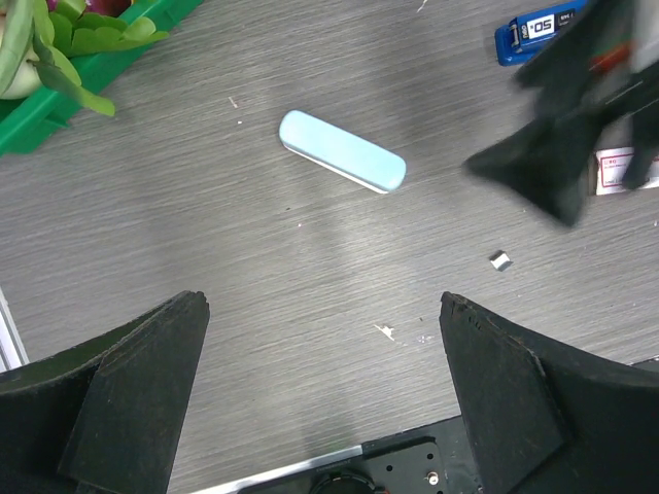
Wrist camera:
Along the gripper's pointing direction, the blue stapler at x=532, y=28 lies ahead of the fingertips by 25.2cm.
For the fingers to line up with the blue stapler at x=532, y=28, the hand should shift 16.5cm to the right.
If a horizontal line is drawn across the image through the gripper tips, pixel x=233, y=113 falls above it.
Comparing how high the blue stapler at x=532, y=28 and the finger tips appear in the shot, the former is higher.
